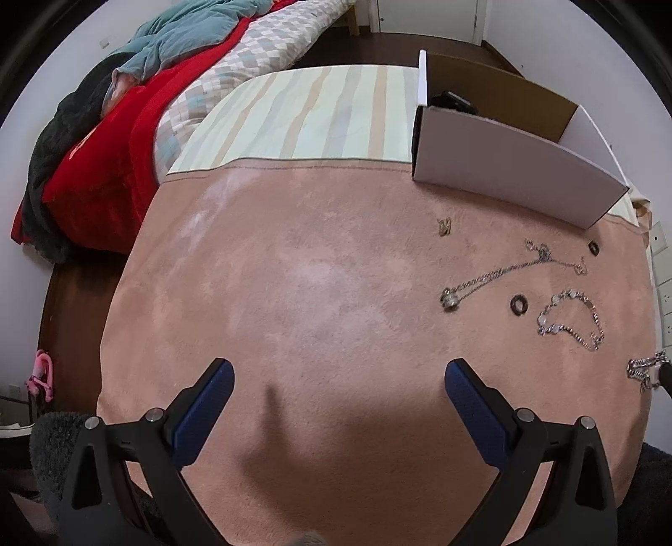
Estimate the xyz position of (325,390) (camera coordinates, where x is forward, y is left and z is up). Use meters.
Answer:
(0.142, 0.007, -0.061)

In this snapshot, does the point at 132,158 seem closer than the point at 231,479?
No

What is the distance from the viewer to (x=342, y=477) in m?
0.122

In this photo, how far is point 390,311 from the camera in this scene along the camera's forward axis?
0.153m

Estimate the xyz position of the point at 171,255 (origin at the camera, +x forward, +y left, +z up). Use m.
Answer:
(0.189, 0.144, 0.026)

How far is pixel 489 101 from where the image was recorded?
175 millimetres

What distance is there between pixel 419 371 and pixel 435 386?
0.044ft

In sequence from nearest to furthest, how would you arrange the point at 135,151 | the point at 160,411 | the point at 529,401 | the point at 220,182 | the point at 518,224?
the point at 160,411, the point at 529,401, the point at 518,224, the point at 220,182, the point at 135,151

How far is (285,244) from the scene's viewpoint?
0.582ft

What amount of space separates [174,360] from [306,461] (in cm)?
11.8

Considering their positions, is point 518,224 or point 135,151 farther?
point 135,151

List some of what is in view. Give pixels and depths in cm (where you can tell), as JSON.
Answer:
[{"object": "red blanket", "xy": [93, 168]}, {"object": "pendant necklace", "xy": [496, 277]}, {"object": "beaded bracelet", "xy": [571, 319]}, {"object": "pink cloth", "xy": [294, 294], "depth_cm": 16.4}, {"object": "open white box", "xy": [513, 172], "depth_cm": 13.8}]

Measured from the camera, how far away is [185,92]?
25.4 cm

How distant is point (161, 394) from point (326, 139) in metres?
0.256

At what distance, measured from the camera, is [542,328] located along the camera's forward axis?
5.26 inches

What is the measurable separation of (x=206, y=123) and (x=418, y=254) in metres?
0.312

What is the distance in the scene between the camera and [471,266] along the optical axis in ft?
0.510

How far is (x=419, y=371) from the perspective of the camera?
13.9 centimetres
